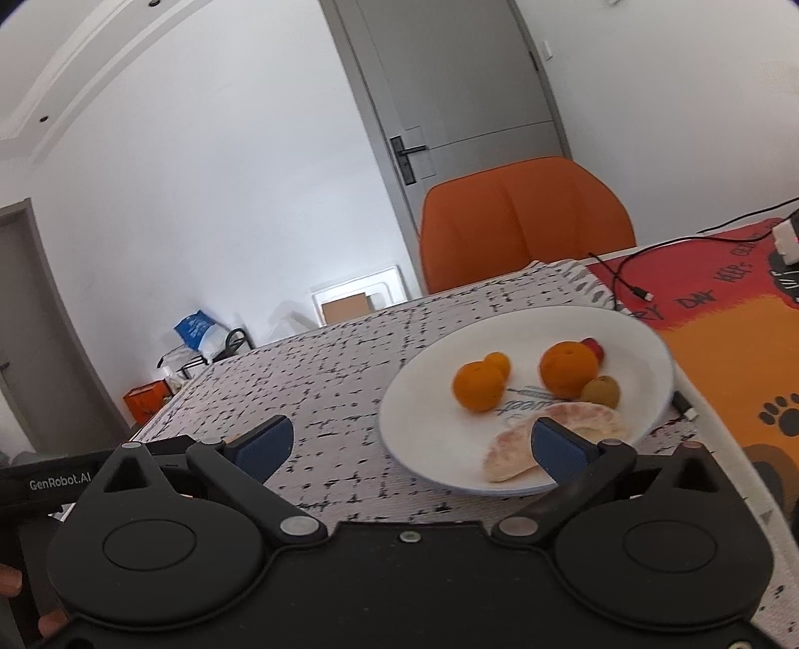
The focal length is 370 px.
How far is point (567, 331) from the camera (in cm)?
29.1
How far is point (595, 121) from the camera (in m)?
1.120
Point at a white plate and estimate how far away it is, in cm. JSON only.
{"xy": [442, 442], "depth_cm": 24.8}
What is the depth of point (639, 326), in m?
0.235
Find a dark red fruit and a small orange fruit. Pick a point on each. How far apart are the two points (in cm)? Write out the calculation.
Dark red fruit: at (589, 343), depth ≈ 25.7 cm
Small orange fruit: at (478, 384), depth ≈ 26.0 cm
Gap in the image plane ≈ 9.0 cm
Depth gap = 26.0 − 25.7 = 0.3 cm
Total distance = √(gap in the image plane² + depth gap²) = √(9.0² + 0.3²) = 9.0 cm
